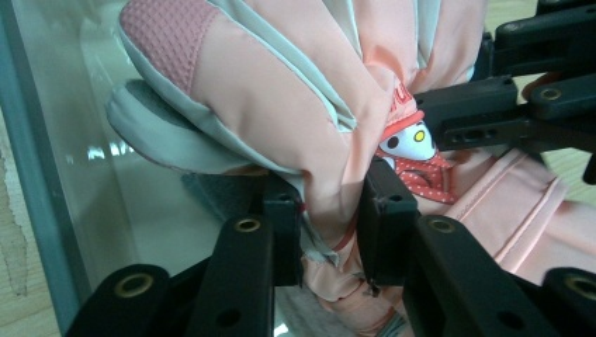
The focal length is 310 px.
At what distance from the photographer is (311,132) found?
0.070m

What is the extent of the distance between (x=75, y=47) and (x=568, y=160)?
424mm

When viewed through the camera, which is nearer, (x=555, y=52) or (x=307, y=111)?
(x=307, y=111)

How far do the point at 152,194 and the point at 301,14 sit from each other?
126 mm

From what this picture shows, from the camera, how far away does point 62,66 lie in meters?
0.143

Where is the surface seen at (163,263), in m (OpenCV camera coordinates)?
(-0.066, 0.047, 0.150)

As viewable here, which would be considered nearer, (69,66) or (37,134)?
(37,134)

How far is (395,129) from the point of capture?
0.090m

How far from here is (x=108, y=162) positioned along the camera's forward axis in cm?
15.1

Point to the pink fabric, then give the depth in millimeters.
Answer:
(331, 190), 79 millimeters

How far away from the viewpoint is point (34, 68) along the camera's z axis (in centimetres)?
8.6

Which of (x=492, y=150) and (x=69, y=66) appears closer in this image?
(x=492, y=150)

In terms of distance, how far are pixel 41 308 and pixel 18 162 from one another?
0.095 m

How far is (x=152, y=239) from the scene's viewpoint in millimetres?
151

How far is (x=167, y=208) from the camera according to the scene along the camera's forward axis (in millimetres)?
156

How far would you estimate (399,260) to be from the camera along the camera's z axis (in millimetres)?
75

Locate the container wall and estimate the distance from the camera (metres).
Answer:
(42, 174), 0.074 metres

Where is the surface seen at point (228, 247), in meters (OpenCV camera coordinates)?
(-0.014, 0.016, 0.062)
